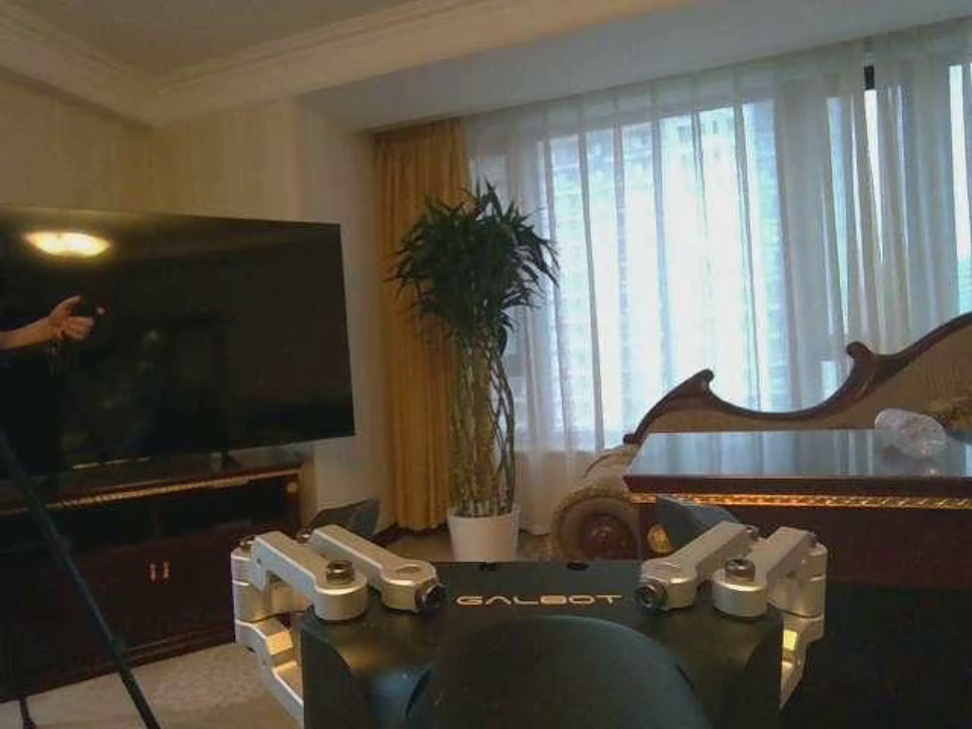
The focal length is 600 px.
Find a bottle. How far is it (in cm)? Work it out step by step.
Pixel: (916, 433)
Opposite edges: (903, 451), (916, 413)
Size in pixels = sqrt((916 - 903)**2 + (451 - 413)**2) = 40 px
Real size ~ 6.0 cm
Depth = focal length * real size / size in pixels = 600 * 6.0 / 40 = 90.0 cm
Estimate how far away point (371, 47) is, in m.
2.532
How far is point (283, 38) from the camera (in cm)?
263.0
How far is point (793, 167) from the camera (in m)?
2.841
